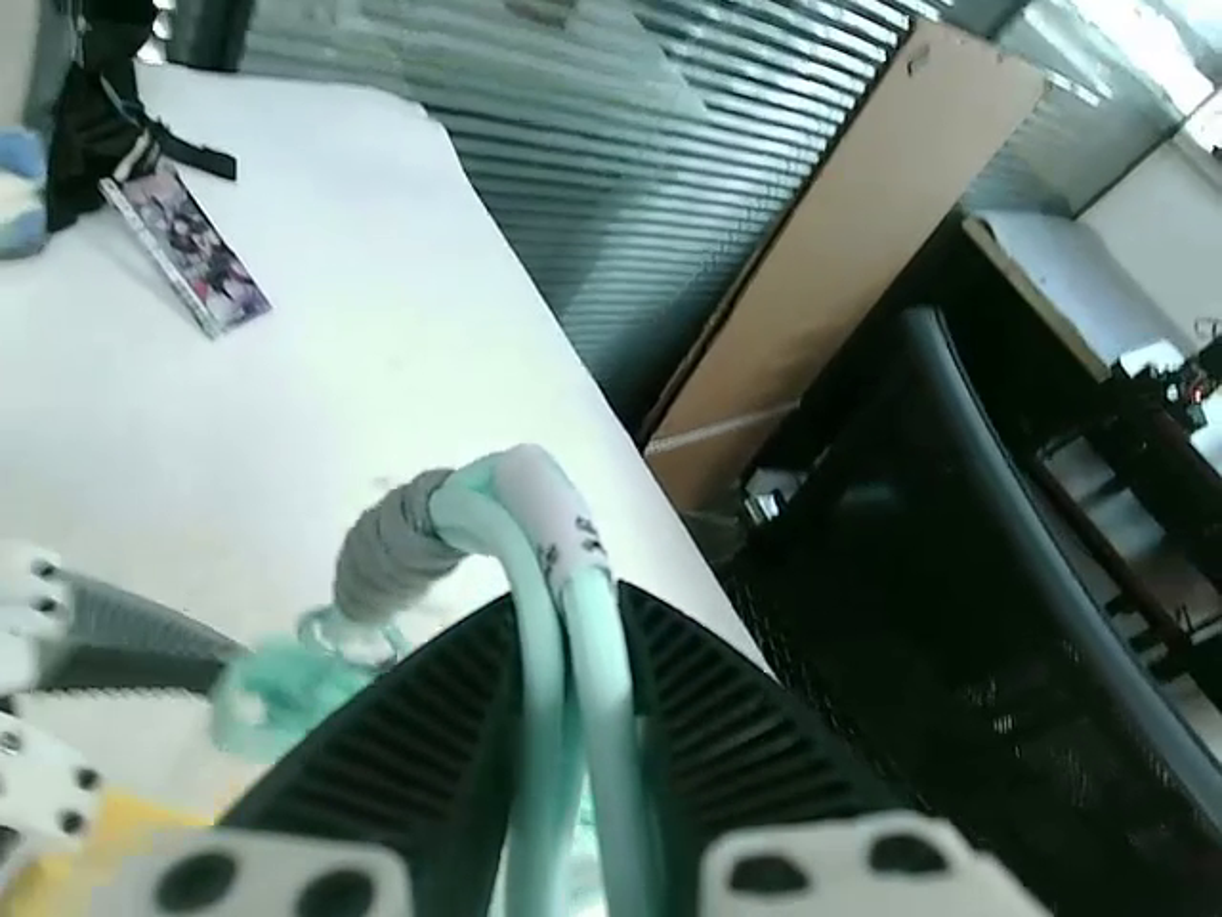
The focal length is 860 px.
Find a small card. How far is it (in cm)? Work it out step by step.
Location: (210, 277)
Edge pixels: (158, 266), (212, 226)
Size in the image = √((212 − 158)² + (266 − 226)²) = 67 px
Physical size ≈ 4.2 cm
Depth = focal length × physical size ÷ size in the image = 860 × 4.2 ÷ 67 = 53.9 cm
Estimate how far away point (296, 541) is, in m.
0.460
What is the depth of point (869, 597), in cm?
68.2
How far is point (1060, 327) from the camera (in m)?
1.384
